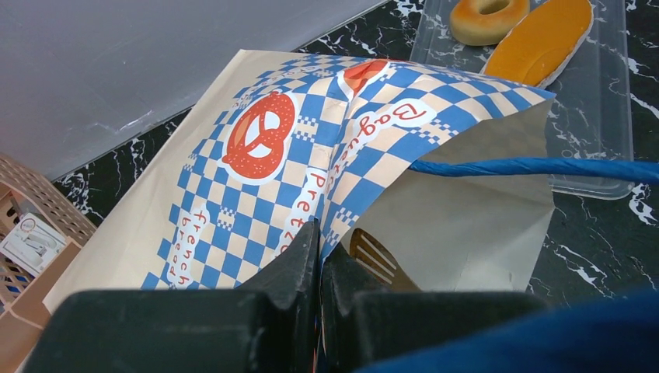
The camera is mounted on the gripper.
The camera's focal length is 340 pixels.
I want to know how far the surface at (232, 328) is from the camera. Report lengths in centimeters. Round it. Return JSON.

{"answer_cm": 3}

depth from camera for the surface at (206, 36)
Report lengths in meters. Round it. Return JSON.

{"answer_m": 0.48}

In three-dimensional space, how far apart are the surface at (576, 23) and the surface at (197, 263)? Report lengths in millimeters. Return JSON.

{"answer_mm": 477}

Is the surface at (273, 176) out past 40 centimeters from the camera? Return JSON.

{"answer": false}

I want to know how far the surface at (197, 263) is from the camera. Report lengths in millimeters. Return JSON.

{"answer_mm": 187}

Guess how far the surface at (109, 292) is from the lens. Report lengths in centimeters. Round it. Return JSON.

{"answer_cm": 3}

